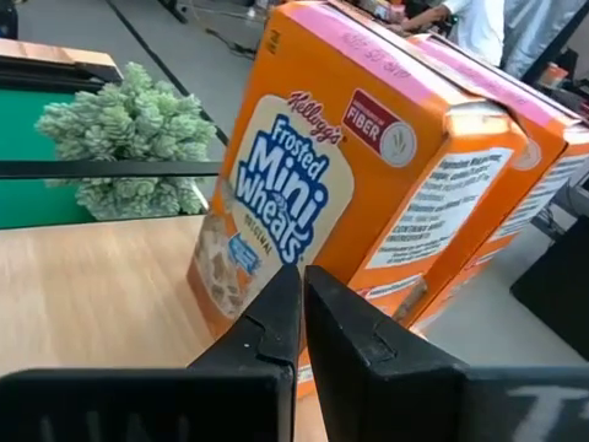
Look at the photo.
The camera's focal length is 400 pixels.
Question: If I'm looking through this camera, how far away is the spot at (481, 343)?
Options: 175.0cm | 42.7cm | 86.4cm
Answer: 175.0cm

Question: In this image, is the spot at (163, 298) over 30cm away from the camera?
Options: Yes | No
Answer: No

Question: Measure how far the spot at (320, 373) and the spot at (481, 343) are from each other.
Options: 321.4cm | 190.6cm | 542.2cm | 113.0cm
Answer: 190.6cm

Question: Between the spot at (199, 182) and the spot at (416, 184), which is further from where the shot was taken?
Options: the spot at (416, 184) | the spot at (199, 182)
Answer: the spot at (199, 182)

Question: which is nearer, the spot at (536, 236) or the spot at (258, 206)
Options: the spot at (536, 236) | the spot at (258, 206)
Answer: the spot at (258, 206)

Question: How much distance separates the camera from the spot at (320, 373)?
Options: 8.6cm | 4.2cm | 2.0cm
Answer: 8.6cm

